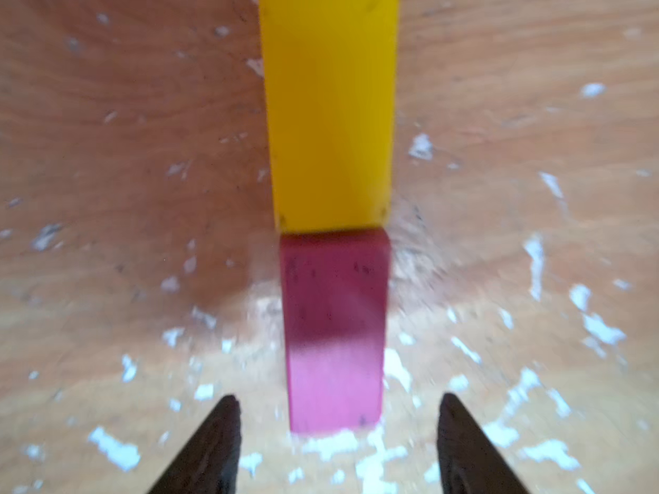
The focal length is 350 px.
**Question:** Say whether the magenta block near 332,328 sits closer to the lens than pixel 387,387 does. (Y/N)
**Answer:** Y.

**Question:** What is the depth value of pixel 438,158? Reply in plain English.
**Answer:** The depth is 3.9 in.

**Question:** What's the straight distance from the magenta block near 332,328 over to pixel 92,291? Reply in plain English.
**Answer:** Best guess: 2.7 in.

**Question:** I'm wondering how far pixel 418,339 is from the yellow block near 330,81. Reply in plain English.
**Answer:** approx 3.4 in

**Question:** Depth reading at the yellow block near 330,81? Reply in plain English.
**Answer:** Estimated at 3.0 in.

